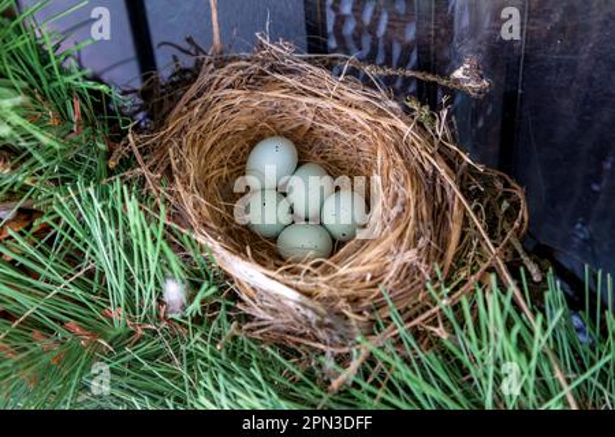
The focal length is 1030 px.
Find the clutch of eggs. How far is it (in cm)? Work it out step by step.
Position in the image: (298, 202)
Edge pixels: (249, 156), (347, 241)
Size in pixels = sqrt((347 - 249)^2 + (241 - 156)^2) = 130 px
True size: about 4.1 cm
Distance = focal length * true size / size in pixels = 1030 * 4.1 / 130 = 32.5 cm
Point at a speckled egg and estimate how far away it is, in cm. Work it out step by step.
Position in the image: (309, 191)
Edge pixels: (302, 220), (315, 164)
Size in pixels = sqrt((315 - 302)^2 + (220 - 164)^2) = 57 px
True size: about 1.8 cm
Distance = focal length * true size / size in pixels = 1030 * 1.8 / 57 = 32.5 cm
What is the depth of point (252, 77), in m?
0.320
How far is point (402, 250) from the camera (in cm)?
27.9
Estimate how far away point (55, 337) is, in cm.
27.9
